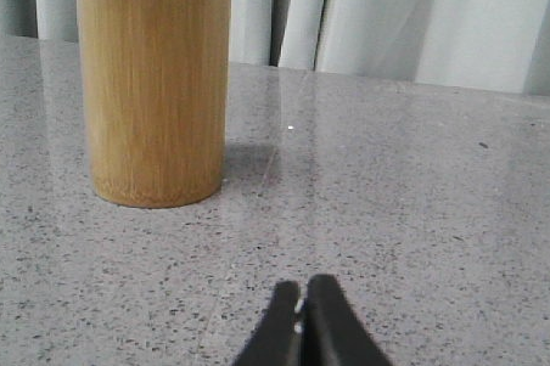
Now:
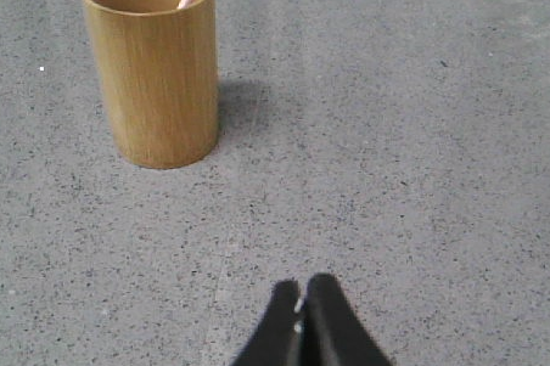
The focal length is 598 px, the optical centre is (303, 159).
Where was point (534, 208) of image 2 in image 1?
out of view
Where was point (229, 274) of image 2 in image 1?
[224, 316]
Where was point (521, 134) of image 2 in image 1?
out of view
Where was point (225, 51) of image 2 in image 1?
[235, 123]
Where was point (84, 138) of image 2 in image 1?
[55, 177]
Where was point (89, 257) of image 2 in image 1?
[28, 287]
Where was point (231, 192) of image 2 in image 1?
[233, 234]
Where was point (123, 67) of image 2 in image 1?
[113, 51]
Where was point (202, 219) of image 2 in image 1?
[192, 257]
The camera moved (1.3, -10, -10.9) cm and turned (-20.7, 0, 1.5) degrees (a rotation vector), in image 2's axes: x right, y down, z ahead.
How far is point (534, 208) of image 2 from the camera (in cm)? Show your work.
Same point in image 1: out of view, so can't triangulate
Depth by eye ≈ 43.9 cm
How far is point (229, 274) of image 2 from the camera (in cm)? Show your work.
Same point in image 1: (224, 316)
Lens distortion: small
Without the rotation = (224, 316) rotated by (20.7, 0, -1.5) degrees = (227, 98)
Parallax in y = 98 − 274 = -176 px
Pixels from centre = 98 − 159 = -61 px
Depth = (focal length × move down − pixels from centre × move ahead) / parallax = (598 × (-10) − (-61) × (-10.9)) / (-176) = (-5980 − 664.9) / (-176) = -6644.9 / (-176) = 37.8 cm
